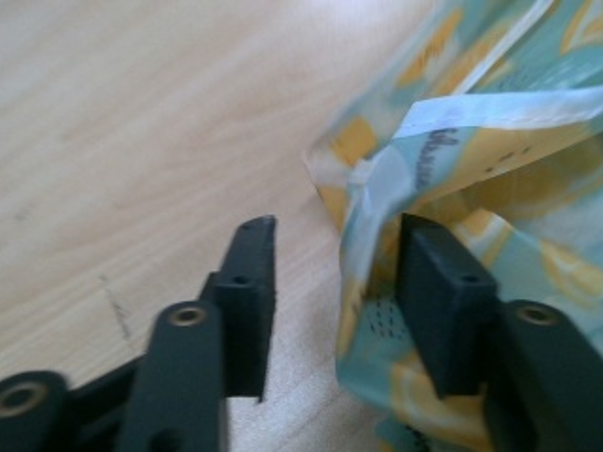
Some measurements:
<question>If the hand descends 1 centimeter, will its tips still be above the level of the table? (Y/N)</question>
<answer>Y.</answer>
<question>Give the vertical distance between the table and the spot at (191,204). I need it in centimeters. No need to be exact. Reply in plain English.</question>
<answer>Its height is 0 centimeters.</answer>
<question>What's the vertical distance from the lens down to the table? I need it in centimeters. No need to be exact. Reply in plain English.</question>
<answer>It's 14 centimeters up.</answer>
